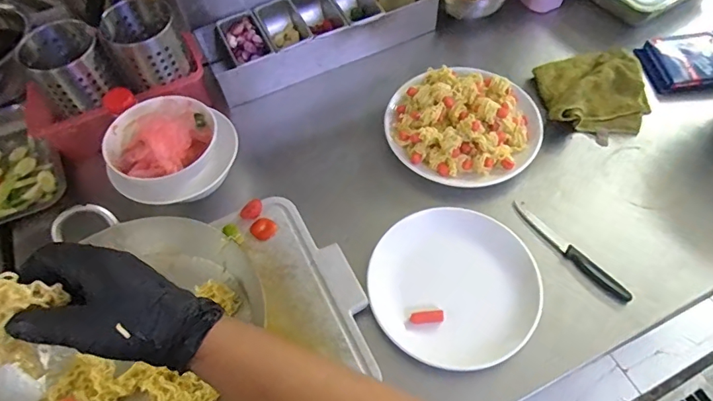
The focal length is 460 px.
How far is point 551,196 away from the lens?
0.744 metres

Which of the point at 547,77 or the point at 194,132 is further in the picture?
the point at 547,77

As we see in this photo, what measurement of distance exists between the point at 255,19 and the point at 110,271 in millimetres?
680

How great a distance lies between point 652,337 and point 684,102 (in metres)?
0.891

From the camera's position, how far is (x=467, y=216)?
0.691 meters

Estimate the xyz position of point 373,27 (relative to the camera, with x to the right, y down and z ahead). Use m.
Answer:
(0.033, -0.335, 0.895)

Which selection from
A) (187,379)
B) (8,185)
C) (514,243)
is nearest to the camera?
(187,379)

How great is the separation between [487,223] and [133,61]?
0.607 meters

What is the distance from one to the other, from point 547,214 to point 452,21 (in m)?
0.478

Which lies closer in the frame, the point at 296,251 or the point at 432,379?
the point at 432,379

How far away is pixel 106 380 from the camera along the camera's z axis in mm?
574

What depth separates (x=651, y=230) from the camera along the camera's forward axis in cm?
69.0

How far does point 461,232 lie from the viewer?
0.683 metres

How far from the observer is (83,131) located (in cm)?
78.8

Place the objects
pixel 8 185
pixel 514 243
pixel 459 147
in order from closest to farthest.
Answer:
pixel 514 243
pixel 459 147
pixel 8 185

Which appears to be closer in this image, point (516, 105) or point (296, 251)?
point (296, 251)

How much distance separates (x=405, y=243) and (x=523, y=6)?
0.625 meters

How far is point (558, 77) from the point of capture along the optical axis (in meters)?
0.840

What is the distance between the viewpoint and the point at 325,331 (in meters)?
0.616

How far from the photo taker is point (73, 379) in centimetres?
59.5

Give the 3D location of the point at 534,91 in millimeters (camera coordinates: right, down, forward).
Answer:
(336, -206, 874)

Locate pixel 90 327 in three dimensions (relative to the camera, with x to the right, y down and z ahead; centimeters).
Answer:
(-17.3, 8.3, 30.0)

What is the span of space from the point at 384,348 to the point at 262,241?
0.771ft
